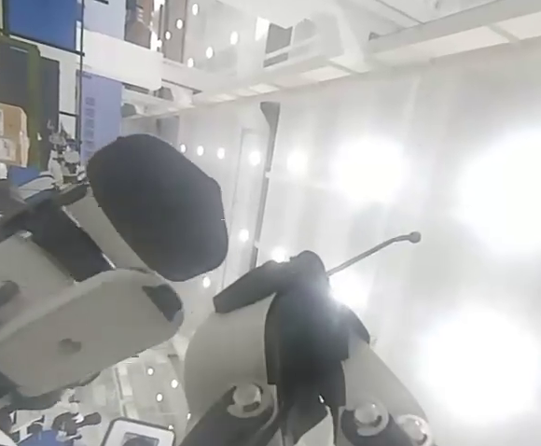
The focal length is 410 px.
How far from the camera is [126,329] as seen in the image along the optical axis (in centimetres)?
13.5

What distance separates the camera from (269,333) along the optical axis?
0.102 meters

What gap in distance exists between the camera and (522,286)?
4.303 m

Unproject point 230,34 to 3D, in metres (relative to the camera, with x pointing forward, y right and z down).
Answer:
(7.589, -0.536, -2.856)

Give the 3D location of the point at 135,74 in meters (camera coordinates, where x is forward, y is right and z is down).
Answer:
(6.866, -1.854, -1.986)

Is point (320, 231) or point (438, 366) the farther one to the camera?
point (320, 231)

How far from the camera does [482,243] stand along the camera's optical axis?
4.684 m

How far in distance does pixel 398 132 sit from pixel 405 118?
0.191 meters

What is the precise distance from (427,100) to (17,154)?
4901 millimetres

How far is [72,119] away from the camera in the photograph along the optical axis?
6024 mm

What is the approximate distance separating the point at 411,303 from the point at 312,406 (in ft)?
17.642

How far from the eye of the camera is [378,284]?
546.7 centimetres

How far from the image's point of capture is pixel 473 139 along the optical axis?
16.735 feet

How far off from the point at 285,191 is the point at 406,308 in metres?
2.855

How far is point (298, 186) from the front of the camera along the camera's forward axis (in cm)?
686.3

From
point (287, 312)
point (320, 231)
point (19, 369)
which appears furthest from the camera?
point (320, 231)

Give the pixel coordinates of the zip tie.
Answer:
[370, 252]

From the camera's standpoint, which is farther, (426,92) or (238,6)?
(238,6)
